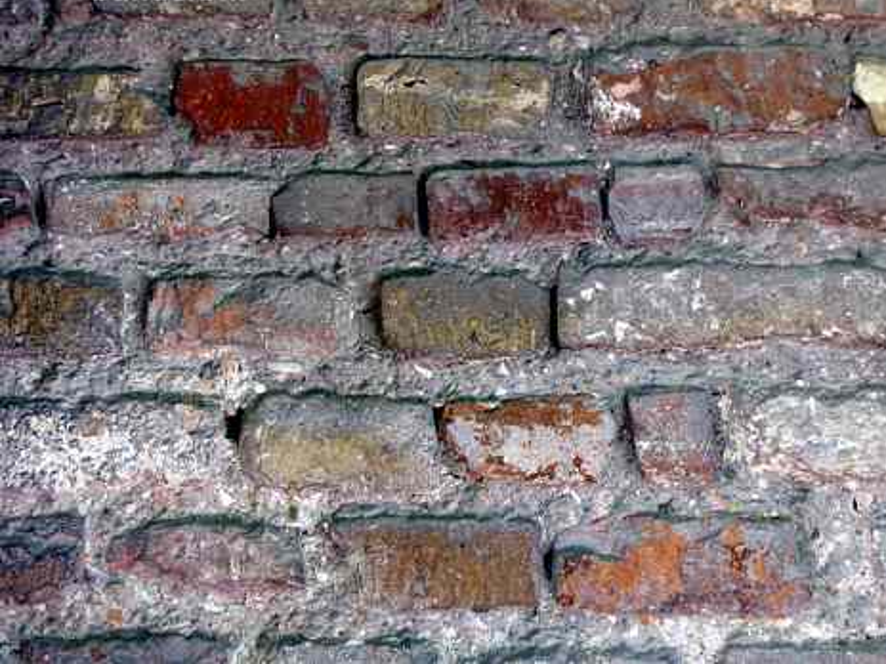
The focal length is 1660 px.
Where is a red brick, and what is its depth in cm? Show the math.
Pixel: (682, 569)
Opposite edges: (556, 567), (806, 569)
Apparent size = √((806 − 556)² + (569 − 567)²) = 250 px
Actual size ≈ 15.6 cm
Distance = focal length × actual size ÷ apparent size = 1660 × 15.6 ÷ 250 = 103.6 cm
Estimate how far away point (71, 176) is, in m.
1.062
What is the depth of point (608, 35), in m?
1.072
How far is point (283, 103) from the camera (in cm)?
106.2
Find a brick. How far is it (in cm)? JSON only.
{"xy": [730, 308], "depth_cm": 104.2}
